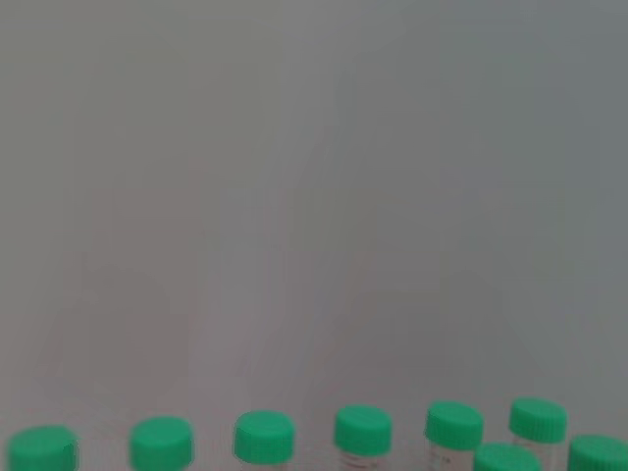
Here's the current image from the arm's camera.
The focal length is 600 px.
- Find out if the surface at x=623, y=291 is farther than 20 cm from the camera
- Yes
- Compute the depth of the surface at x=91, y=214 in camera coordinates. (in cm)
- About 31.8 cm.
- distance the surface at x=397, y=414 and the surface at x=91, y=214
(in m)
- I'd say 0.217 m.
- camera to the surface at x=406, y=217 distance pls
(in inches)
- It's 13.7 in away.
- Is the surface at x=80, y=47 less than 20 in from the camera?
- Yes
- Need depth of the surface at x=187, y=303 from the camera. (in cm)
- Close to 35.0 cm.
